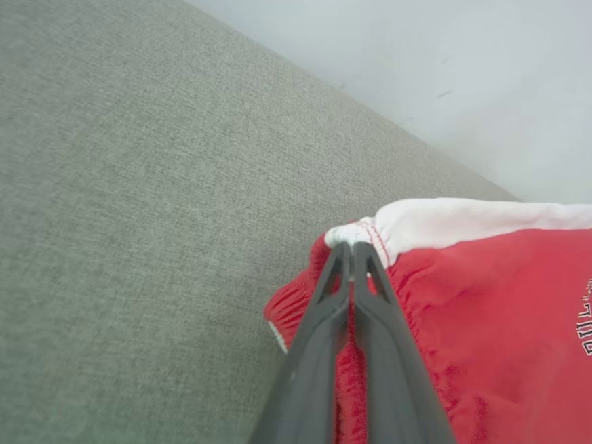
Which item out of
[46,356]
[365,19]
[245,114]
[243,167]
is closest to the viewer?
[46,356]

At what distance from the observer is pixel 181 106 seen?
7.40 inches

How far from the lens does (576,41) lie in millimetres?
352

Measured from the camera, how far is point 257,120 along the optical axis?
211 millimetres

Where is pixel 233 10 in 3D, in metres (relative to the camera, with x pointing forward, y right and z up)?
(0.393, -0.068, 0.238)

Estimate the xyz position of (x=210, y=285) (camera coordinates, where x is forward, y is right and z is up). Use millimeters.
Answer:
(142, -35, -27)

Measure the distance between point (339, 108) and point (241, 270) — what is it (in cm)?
18.3

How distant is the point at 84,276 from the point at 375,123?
0.253 meters

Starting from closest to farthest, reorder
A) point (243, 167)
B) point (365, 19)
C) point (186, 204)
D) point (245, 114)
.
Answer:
point (186, 204) → point (243, 167) → point (245, 114) → point (365, 19)

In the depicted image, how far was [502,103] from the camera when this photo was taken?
0.427 metres

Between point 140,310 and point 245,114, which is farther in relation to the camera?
point 245,114

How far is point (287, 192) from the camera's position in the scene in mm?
191

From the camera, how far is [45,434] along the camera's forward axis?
99 millimetres

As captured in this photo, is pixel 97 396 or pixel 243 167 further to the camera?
pixel 243 167

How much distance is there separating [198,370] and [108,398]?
1.11 inches

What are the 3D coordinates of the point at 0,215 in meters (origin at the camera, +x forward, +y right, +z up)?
(0.123, -0.100, 0.002)

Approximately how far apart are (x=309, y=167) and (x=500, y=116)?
1.270ft

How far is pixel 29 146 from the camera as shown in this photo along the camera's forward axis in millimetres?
140

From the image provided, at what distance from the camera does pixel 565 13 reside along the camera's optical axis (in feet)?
1.097

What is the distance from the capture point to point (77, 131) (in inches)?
6.00

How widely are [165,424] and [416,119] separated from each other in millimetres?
472

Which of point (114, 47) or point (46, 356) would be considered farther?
point (114, 47)

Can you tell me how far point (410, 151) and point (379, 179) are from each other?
0.279 ft
